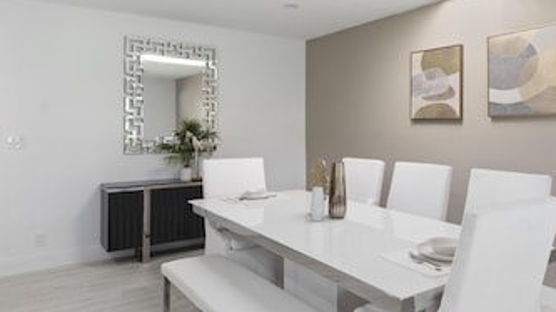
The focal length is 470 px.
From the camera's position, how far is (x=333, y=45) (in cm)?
509

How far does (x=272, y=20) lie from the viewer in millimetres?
4702

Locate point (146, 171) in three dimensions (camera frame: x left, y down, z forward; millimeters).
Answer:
(1242, 133, 4891)

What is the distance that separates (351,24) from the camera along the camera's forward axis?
467cm

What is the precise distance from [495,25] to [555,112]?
0.85m

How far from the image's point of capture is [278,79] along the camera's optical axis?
5.47 metres

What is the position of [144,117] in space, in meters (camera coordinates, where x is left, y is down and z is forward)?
(1.25, -0.39, 4.81)

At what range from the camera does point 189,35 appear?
4945mm

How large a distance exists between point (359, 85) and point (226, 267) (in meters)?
2.71

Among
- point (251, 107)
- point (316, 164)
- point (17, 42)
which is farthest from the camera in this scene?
point (251, 107)

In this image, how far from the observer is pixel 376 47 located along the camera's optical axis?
4.46 metres

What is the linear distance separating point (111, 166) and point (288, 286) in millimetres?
2674

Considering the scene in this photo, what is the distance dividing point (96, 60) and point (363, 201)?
2823 mm

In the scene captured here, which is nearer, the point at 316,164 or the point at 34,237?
the point at 316,164

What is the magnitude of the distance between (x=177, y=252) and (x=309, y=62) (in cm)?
255

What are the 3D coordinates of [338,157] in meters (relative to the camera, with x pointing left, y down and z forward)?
(-0.69, 0.01, 5.06)

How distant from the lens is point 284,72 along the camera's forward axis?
217 inches

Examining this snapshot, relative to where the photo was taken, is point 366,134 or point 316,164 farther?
point 366,134

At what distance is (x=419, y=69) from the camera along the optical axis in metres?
3.92

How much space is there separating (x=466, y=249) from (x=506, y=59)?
2335mm

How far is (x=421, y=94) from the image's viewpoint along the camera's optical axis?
3910 mm

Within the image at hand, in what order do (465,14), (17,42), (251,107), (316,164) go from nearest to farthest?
1. (316,164)
2. (465,14)
3. (17,42)
4. (251,107)

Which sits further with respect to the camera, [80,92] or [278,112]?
[278,112]
